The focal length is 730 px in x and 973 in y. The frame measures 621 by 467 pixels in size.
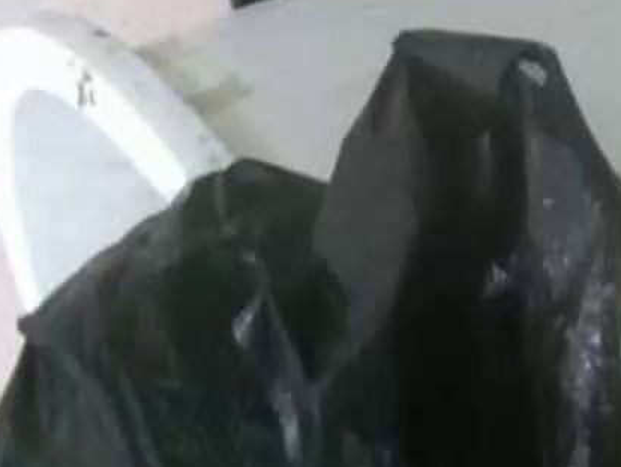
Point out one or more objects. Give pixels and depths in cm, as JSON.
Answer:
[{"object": "bag", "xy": [455, 298], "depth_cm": 11.1}]

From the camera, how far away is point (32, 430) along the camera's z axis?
124 mm

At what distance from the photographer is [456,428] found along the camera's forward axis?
108 mm

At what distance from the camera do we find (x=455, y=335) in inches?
4.35

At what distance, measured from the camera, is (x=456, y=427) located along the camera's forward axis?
0.355 feet

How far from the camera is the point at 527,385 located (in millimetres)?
106

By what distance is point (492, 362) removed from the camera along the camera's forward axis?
0.356ft

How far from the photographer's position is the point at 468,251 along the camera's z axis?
4.44 inches

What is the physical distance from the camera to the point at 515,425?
105 mm
